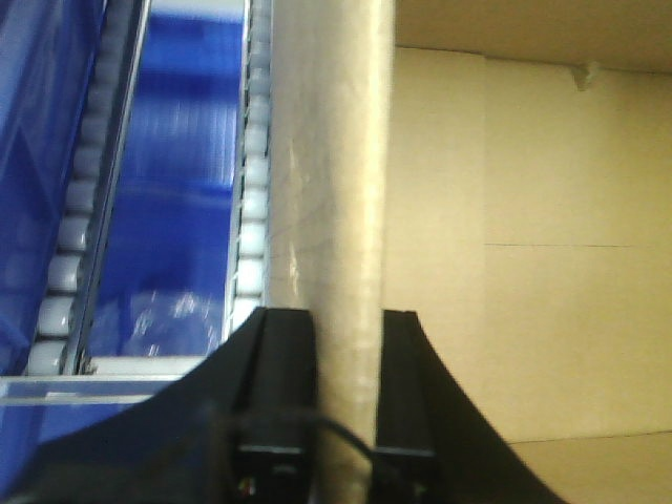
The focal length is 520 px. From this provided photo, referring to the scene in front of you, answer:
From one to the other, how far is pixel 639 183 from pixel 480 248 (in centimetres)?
13.9

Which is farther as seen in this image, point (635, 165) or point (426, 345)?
point (635, 165)

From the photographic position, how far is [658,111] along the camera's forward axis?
39.1cm

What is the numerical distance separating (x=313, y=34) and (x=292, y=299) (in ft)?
0.229

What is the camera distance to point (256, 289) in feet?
1.395

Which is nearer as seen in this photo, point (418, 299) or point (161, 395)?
point (161, 395)

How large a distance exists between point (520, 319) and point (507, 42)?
186mm

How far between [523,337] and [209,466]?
32.4cm

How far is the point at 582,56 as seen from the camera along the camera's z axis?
0.369m

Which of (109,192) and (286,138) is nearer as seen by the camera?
(286,138)

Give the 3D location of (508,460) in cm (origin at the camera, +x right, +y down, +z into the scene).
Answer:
(2.6, 3.2, 7.3)

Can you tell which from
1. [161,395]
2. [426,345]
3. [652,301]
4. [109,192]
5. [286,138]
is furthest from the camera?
[109,192]

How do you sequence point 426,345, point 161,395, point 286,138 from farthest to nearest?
point 286,138 → point 426,345 → point 161,395

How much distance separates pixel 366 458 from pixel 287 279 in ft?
0.286

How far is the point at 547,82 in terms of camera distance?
378mm

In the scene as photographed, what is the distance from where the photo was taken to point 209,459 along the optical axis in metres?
0.064

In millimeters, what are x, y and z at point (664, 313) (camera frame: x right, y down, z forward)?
(241, 60, 369)

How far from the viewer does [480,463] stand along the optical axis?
71 mm

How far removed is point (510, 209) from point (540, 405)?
0.132 meters

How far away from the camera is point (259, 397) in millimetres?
88

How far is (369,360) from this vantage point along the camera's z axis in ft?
0.285

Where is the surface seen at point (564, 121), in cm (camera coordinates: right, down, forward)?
(17.4, -7.8, 37.6)

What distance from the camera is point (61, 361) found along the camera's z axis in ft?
1.279
